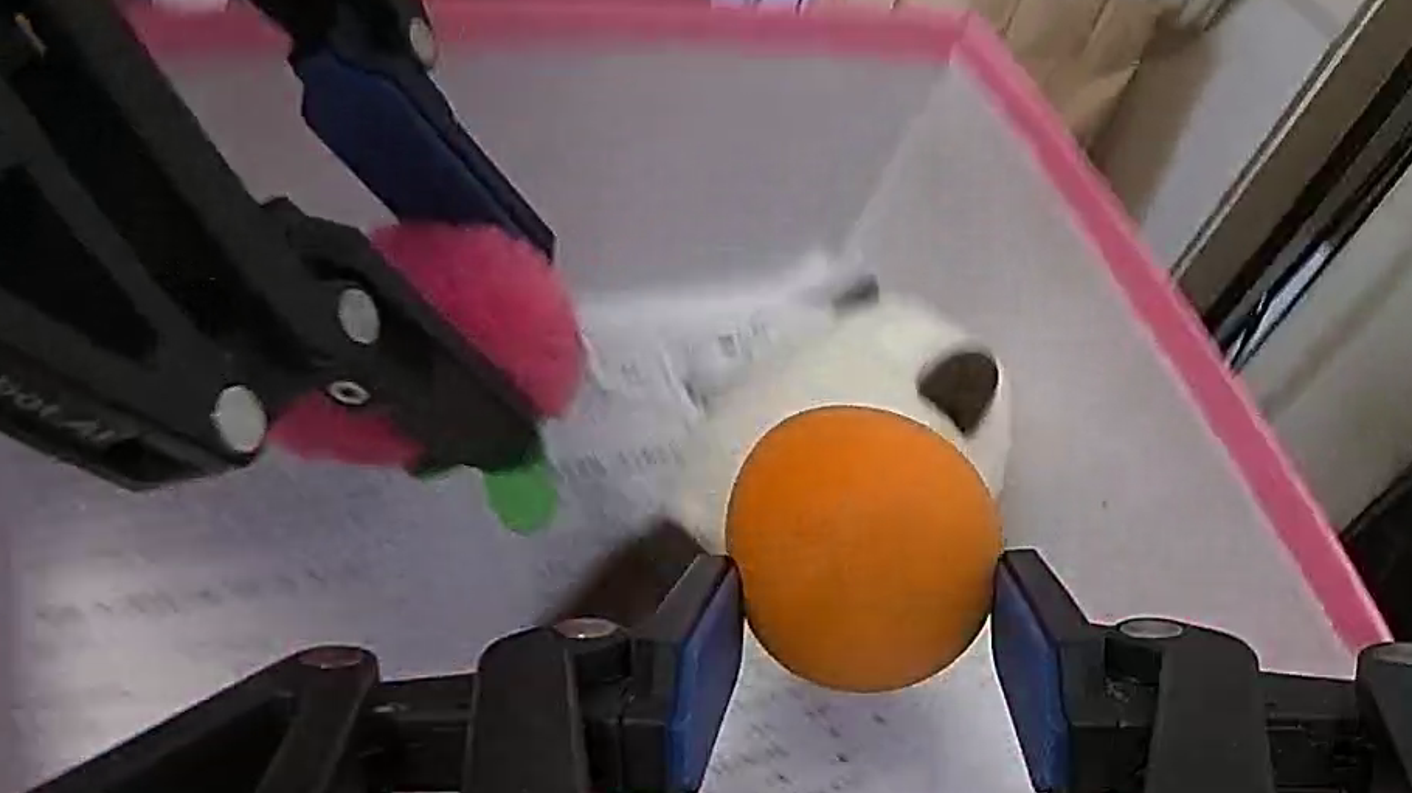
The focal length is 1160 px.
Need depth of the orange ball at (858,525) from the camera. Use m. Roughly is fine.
I'd say 0.14 m.

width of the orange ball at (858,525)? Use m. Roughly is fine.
Maybe 0.04 m.

